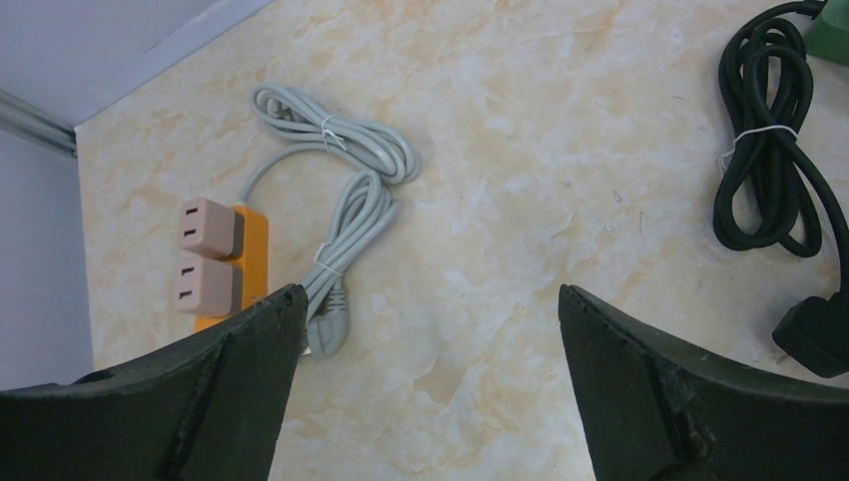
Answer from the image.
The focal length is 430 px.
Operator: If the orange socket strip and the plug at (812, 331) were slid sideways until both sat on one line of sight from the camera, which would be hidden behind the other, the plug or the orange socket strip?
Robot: The orange socket strip
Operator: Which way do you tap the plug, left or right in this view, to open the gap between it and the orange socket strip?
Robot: Right
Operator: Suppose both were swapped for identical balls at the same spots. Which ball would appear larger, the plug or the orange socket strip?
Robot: The plug
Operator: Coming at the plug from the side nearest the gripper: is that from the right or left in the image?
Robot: Left
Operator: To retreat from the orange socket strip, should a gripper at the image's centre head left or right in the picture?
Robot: Right
